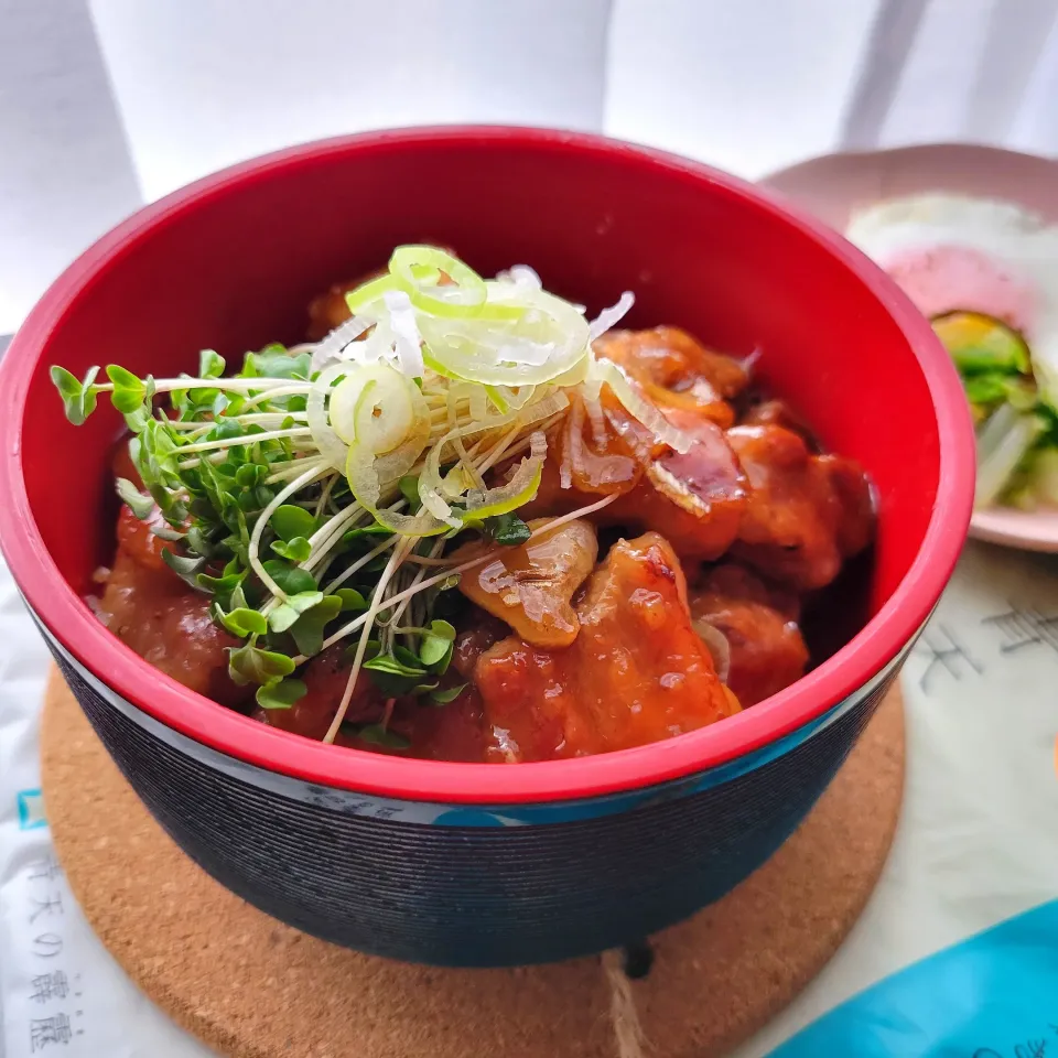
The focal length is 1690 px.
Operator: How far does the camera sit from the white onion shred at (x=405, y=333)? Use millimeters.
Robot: 263 mm
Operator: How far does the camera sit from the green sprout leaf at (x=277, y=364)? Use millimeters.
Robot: 291 mm
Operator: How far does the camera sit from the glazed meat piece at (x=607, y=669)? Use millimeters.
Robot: 256 mm
